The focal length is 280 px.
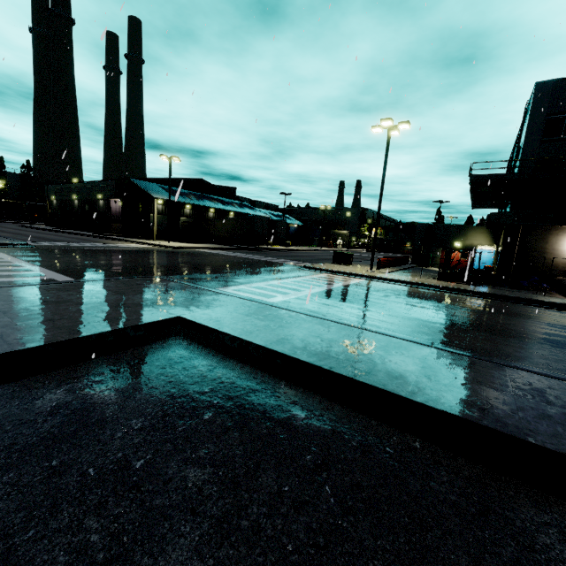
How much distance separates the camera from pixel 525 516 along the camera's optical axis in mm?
2770

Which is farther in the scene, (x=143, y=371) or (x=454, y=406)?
(x=143, y=371)

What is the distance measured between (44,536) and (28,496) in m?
0.51

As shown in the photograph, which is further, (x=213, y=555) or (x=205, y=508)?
(x=205, y=508)

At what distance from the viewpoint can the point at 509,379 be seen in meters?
4.70

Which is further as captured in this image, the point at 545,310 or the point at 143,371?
the point at 545,310

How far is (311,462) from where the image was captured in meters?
3.21

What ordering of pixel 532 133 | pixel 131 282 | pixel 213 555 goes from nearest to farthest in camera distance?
pixel 213 555, pixel 131 282, pixel 532 133

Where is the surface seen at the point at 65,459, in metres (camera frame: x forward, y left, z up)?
(2.96, 2.28, -1.85)

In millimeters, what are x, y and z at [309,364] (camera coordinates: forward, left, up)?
(4695, -448, -1357)

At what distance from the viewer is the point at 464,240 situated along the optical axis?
1236 inches

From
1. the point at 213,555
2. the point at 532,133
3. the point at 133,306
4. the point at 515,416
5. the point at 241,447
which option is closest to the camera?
the point at 213,555

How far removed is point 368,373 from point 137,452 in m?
3.28

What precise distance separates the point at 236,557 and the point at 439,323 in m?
8.65

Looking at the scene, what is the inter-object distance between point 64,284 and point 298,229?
7341 cm

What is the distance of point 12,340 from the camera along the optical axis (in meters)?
4.59

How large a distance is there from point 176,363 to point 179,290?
4374 mm

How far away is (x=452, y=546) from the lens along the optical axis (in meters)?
2.43

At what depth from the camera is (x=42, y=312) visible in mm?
6008

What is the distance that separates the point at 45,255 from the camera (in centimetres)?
1678

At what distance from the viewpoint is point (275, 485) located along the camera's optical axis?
113 inches

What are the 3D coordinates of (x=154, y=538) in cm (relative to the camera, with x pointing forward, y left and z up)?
(229, 104, -207)

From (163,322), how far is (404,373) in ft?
16.3
